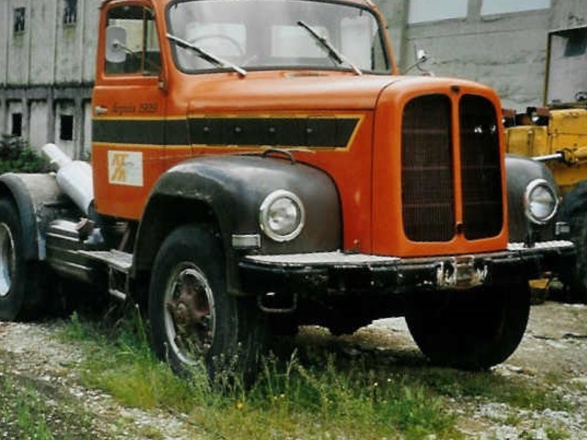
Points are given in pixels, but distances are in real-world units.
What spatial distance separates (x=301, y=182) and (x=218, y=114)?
102cm

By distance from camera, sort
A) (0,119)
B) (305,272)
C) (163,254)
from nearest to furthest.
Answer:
(305,272) → (163,254) → (0,119)

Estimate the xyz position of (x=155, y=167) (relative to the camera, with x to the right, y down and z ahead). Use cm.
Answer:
(-92, -35, 633)

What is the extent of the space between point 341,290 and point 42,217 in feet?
12.2

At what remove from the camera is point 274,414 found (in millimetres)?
4914

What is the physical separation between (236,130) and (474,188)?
4.75 ft

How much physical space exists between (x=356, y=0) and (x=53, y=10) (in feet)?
68.3

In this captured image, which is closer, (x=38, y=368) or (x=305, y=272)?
(x=305, y=272)

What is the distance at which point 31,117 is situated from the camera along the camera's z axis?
2707 centimetres

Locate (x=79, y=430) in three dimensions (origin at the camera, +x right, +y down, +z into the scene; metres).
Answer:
(-1.08, 1.07, 4.79)

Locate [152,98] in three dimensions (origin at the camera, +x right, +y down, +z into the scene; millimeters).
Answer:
(-950, -821, 6338)

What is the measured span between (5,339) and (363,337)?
2751 mm

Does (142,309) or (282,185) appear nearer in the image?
(282,185)

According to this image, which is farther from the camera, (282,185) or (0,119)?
(0,119)

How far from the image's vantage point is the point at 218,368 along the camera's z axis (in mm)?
5134

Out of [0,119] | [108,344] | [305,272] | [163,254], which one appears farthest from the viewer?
[0,119]

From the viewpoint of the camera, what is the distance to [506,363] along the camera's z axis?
6.55 meters

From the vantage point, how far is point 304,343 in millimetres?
6876

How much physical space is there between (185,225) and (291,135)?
0.80 metres

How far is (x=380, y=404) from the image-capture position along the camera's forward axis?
5.11 m

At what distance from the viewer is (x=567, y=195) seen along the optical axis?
8.88 metres

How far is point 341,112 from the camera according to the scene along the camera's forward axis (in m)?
5.16

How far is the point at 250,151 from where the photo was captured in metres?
5.61
